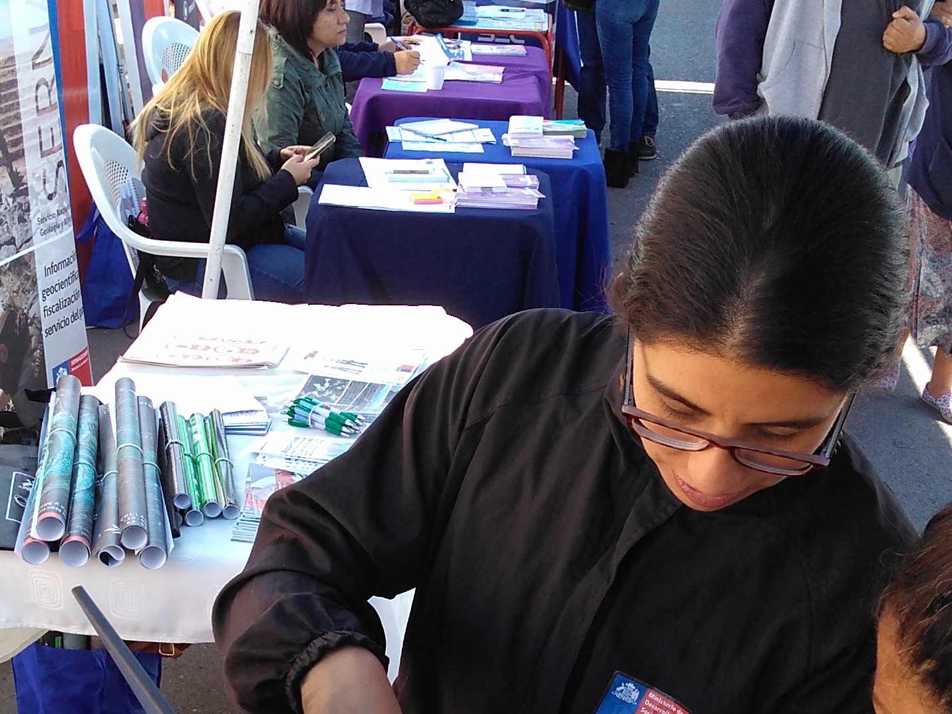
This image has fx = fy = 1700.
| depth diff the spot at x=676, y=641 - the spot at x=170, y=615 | -861 mm. |
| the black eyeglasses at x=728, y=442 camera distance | 1125 mm. |
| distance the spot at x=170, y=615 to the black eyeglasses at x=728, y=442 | 1083 mm. |
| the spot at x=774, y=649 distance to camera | 1172 mm. |
